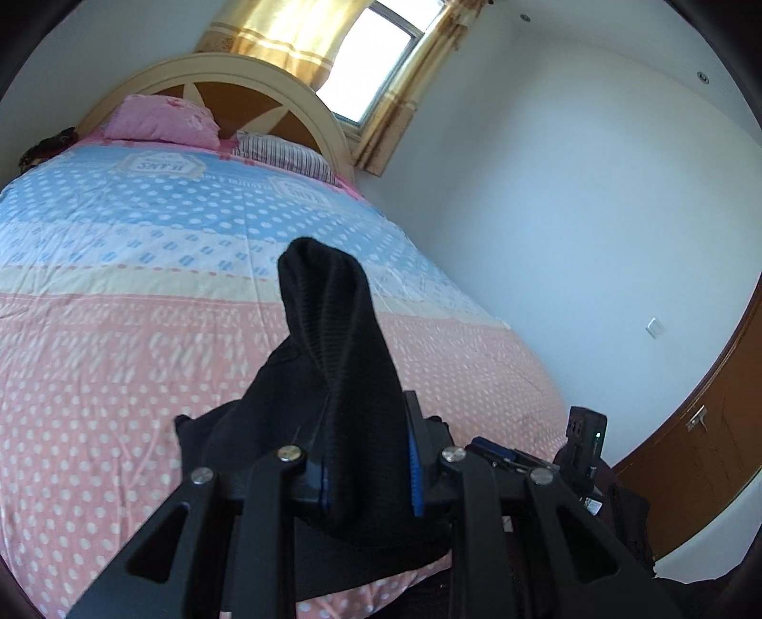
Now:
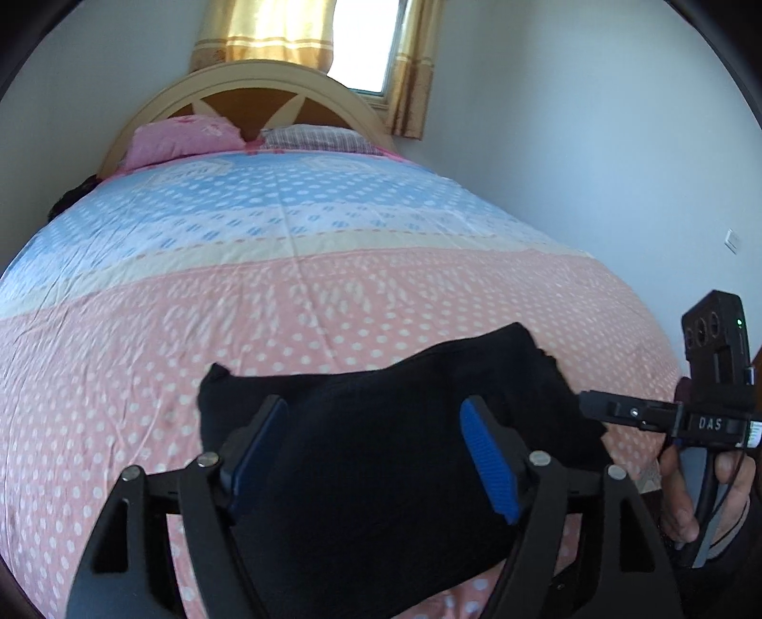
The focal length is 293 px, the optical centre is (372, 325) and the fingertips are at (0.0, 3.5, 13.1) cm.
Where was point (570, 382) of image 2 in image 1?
[457, 440]
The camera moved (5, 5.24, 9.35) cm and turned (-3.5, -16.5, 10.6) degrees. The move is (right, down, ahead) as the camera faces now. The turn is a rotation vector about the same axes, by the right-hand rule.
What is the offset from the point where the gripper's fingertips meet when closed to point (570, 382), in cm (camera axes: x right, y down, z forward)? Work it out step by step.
Same point in image 1: (457, 440)
Lens distortion: too large to triangulate
Estimated depth ≈ 26.1 cm
Right of the camera ≈ 21.6 cm
Down from the camera ≈ 6.2 cm
Offset = (right, down, depth) - fingertips = (21.6, 6.2, 26.1) - (0.0, 3.5, 13.1) = (21.6, 2.7, 13.0) cm
Would the fingertips close on that exact spot? no
